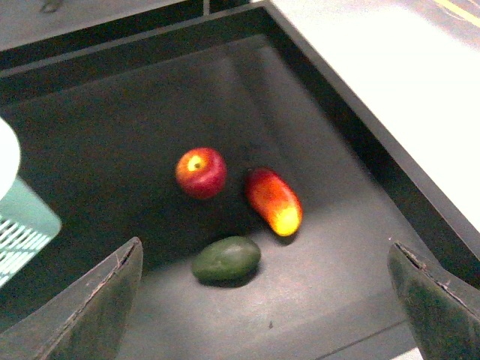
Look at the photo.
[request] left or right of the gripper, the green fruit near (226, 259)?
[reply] left
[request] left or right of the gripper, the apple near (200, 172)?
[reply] left
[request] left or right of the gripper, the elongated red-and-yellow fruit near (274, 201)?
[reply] right
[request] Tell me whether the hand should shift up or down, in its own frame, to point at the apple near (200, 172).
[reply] down
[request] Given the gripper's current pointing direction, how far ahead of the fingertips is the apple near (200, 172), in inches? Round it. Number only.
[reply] 13
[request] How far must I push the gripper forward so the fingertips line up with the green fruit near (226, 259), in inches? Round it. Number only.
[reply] 8
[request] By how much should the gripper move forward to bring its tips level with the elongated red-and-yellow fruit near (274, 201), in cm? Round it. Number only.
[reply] 29
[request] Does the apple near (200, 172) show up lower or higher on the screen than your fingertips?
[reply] higher
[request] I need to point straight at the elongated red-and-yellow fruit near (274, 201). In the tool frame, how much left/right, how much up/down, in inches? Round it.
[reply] right 2 / down 7
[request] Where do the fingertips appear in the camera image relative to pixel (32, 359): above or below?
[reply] above
